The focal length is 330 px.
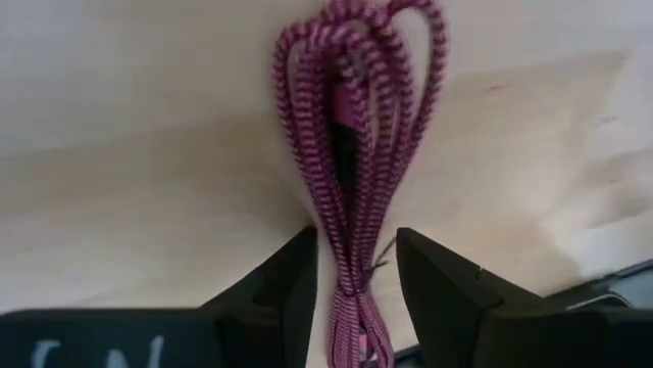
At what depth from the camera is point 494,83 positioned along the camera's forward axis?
0.09m

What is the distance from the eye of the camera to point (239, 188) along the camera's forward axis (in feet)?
0.27

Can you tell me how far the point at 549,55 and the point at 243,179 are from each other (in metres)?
0.09

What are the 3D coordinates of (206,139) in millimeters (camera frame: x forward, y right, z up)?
(71, -27, 10)

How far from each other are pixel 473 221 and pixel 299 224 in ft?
0.21

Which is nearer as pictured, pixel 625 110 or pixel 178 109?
pixel 178 109

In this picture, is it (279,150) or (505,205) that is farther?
(505,205)

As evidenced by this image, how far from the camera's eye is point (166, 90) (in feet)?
0.21

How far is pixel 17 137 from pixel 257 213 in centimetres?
5.0

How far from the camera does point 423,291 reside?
3.24 inches

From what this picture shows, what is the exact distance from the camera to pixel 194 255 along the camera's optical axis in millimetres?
89

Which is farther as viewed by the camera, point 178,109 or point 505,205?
point 505,205

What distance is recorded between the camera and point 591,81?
0.310 ft

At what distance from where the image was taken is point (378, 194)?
0.298ft

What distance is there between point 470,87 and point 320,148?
41 millimetres

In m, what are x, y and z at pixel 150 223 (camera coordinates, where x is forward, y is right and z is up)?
(0.079, -0.043, -0.009)

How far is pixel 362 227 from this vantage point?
96mm
